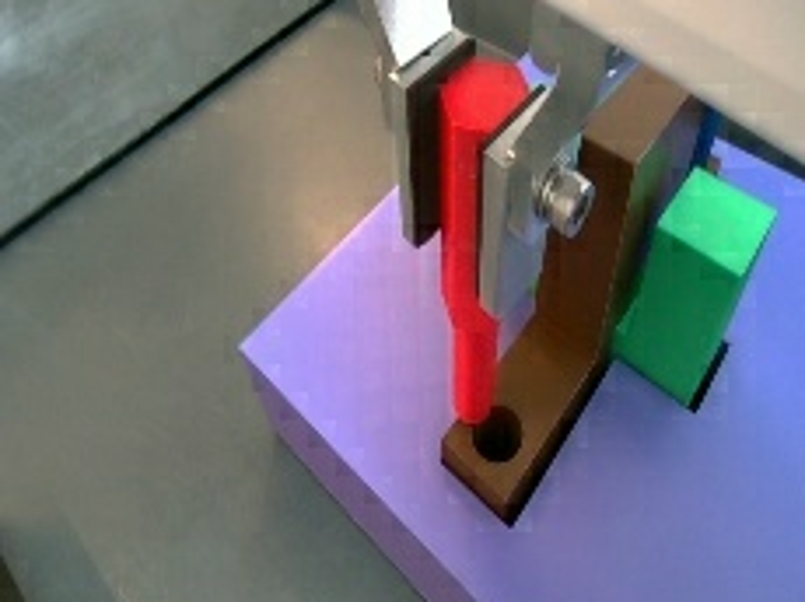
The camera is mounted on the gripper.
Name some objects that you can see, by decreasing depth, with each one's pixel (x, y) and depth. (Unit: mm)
green block: [712, 236], 180 mm
brown bracket: [638, 148], 164 mm

